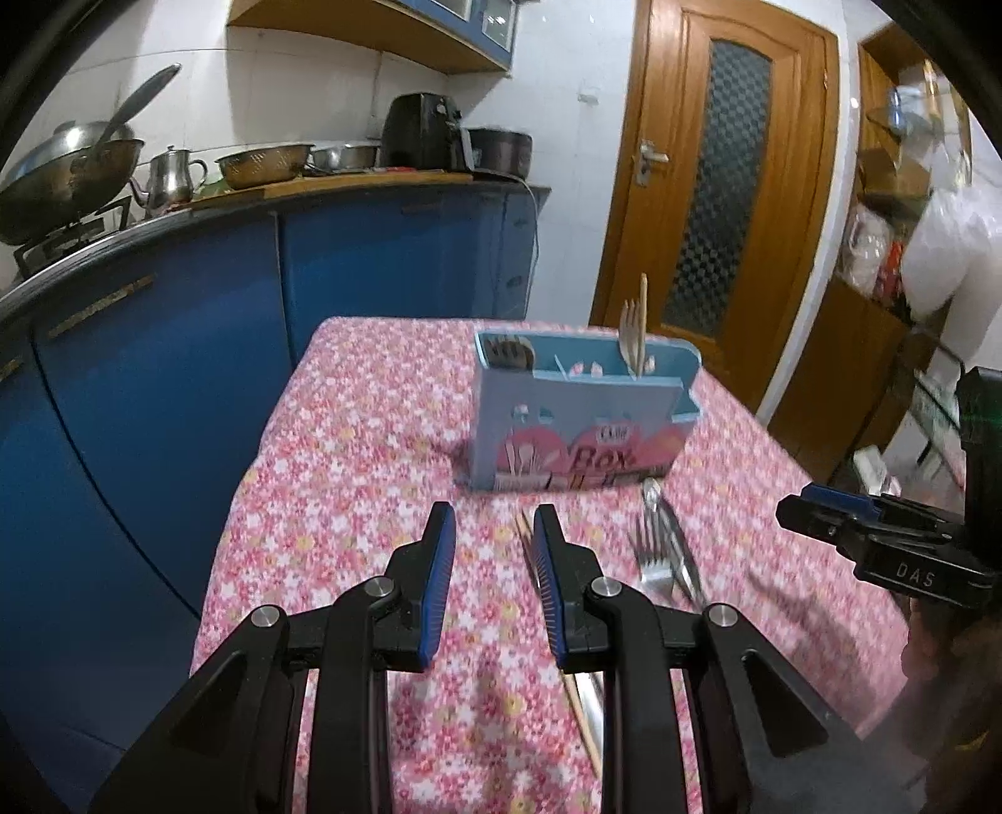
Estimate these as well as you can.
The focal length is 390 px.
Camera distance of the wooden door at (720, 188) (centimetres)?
Roughly 108.5 centimetres.
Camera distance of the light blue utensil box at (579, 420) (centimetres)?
Roughly 26.5 centimetres.
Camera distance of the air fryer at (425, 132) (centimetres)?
Roughly 88.8 centimetres.
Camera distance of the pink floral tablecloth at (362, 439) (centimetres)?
Roughly 32.3 centimetres.
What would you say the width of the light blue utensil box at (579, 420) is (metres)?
Around 0.130 metres across.
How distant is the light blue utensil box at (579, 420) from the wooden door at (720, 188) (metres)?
My estimate is 1.423 metres.
